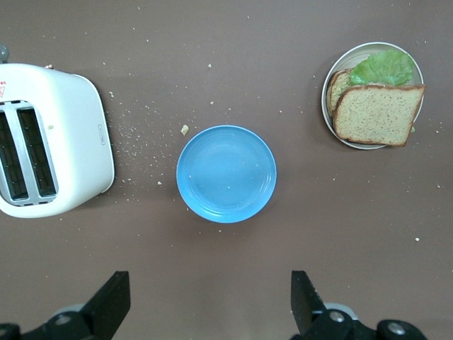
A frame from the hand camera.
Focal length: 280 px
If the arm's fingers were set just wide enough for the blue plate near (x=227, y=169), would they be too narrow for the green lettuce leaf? No.
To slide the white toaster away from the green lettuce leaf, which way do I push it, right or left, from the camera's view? Left.
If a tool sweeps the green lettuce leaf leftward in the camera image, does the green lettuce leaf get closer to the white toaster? Yes.
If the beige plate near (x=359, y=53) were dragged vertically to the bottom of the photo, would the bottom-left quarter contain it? No.
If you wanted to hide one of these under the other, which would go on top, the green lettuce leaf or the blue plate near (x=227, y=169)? The blue plate.
